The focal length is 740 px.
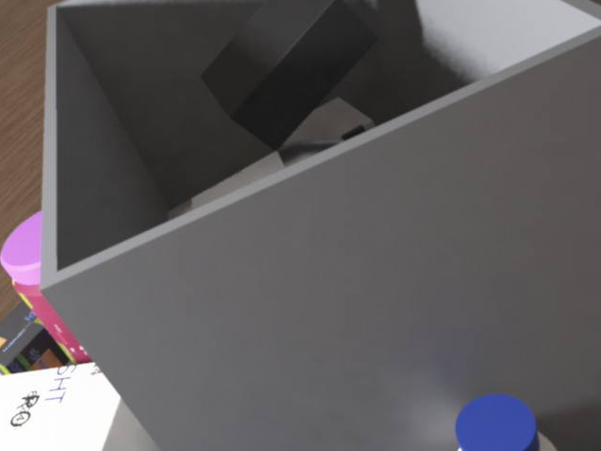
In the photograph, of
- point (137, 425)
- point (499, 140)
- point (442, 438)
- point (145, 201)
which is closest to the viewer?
point (499, 140)

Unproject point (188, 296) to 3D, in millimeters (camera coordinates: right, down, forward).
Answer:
(-36, 23, 239)

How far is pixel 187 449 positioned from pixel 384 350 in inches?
3.25

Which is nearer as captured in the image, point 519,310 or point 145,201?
point 519,310

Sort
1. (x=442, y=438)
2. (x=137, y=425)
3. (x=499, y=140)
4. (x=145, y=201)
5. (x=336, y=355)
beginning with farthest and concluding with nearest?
(x=145, y=201) > (x=137, y=425) > (x=442, y=438) > (x=336, y=355) > (x=499, y=140)

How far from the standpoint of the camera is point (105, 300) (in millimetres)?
231

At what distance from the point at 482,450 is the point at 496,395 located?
0.082 ft

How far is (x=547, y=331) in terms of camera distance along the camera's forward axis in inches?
11.66

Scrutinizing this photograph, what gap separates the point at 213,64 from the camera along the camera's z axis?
16.43 inches

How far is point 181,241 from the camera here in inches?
8.94

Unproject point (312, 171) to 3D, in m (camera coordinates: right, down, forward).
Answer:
(0.004, -0.017, 0.226)

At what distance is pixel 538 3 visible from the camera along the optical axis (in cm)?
27.0

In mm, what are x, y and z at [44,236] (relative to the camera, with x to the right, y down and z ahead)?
(-86, 4, 247)

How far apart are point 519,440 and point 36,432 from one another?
0.26 meters

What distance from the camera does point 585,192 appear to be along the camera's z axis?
0.860ft

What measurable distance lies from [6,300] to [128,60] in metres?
1.50

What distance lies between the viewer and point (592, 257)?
281mm

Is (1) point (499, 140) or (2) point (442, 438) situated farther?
(2) point (442, 438)

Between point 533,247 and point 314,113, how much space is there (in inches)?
10.23

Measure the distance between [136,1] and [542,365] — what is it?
0.33 m

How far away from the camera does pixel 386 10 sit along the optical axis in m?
0.47

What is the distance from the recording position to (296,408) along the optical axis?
28.0cm
